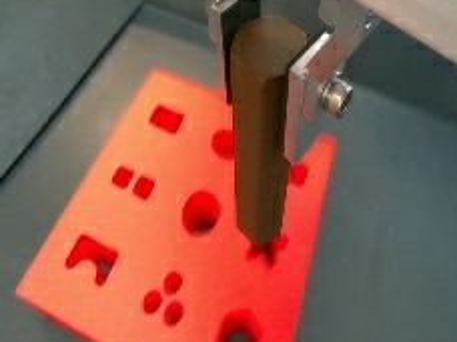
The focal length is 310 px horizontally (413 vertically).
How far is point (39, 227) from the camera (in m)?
0.341
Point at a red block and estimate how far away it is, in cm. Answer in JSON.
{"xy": [149, 263], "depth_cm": 27.9}
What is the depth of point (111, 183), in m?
0.312
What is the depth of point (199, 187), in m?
0.314
